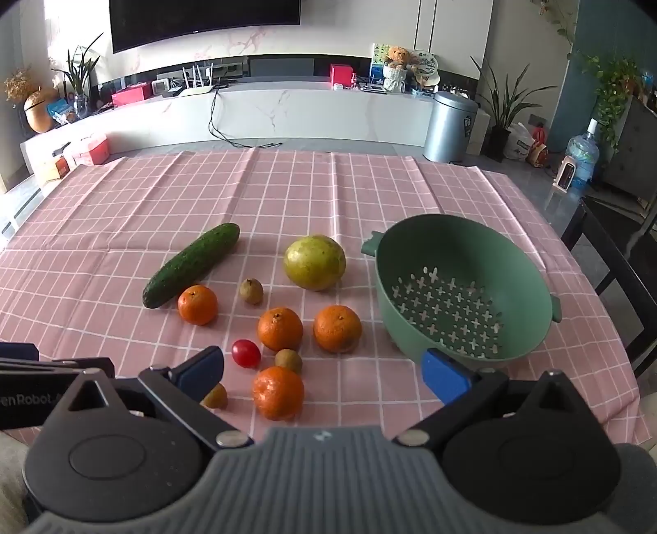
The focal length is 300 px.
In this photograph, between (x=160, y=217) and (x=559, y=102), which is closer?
(x=160, y=217)

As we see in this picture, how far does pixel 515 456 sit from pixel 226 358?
284 mm

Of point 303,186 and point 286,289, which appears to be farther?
point 303,186

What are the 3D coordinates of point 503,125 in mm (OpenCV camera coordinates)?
(1189, -994, 1611)

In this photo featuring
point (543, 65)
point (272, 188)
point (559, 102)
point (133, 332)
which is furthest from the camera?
point (559, 102)

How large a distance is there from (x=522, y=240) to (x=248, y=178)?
0.504 m

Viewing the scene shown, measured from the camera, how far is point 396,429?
0.811 ft

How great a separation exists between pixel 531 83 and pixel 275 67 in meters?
1.780

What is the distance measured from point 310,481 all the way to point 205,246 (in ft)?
1.130

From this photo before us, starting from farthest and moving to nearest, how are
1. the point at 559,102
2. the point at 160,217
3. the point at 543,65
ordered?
the point at 559,102
the point at 543,65
the point at 160,217

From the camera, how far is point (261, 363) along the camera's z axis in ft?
0.948

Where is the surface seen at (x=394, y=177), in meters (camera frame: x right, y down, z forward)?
(0.135, -0.188, 0.559)

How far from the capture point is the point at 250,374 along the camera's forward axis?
0.918ft

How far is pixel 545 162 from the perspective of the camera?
5.801ft

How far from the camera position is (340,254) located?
0.334 meters

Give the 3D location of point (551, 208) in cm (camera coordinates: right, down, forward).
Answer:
(133.9, -39.8, 141.5)

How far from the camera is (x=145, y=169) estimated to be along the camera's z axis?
566 mm

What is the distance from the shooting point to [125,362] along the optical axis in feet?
0.889

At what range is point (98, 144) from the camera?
140.9 cm

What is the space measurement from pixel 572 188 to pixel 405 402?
2.391m

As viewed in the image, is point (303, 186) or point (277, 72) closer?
point (303, 186)

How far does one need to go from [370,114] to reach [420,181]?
1.246 meters

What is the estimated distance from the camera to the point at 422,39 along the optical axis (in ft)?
4.562
